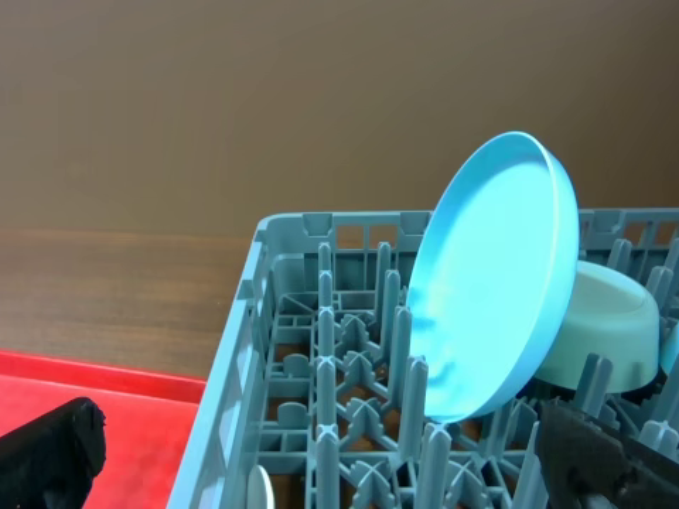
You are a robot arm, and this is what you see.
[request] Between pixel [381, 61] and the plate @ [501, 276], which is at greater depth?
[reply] Pixel [381, 61].
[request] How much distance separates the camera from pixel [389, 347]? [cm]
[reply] 38.9cm.
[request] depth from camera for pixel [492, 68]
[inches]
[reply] 20.9in.
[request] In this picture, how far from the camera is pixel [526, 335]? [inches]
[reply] 8.5in.
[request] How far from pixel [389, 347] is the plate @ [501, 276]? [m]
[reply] 0.125m.
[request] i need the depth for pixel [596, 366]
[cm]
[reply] 25.9cm.
